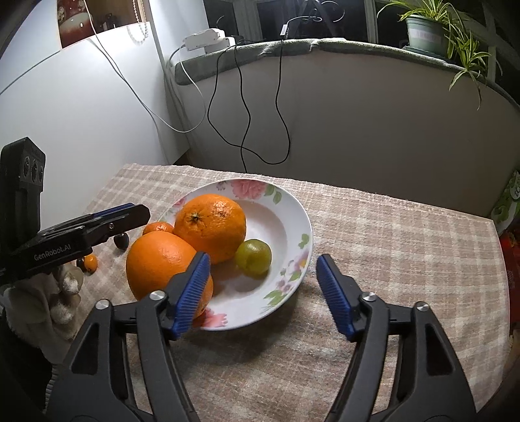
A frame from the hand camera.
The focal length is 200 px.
Question: Is the green fruit located at <253, 257> narrow enough for fingers limited to a 1 centimetre opening? (Y/N)
Answer: N

Question: If the green fruit located at <253, 257> had to go to where the flowered plate located at <277, 218> is, what would the move be in the camera's left/right, up/down and forward/back directions? (Unit: centimetres)
Answer: right by 2.4, up by 3.1, forward by 4.2

